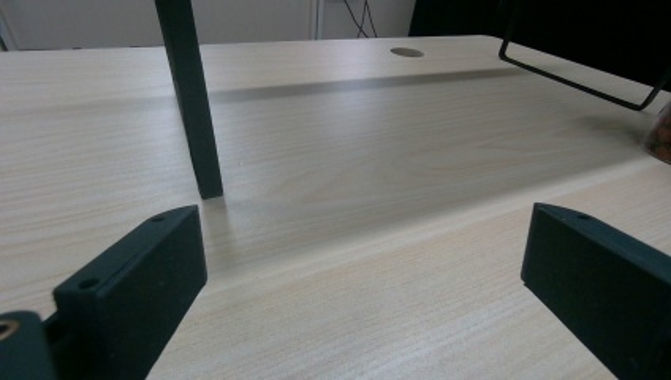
From where the picture was taken, point (445, 349) is about 167 mm away.
Point (345, 208) and point (491, 168) differ in depth, and the closer of them is point (345, 208).
The vector from point (95, 37) to point (570, 353) has a length of 1924 mm.
Point (296, 141) appears at a camera distance of 319 mm.
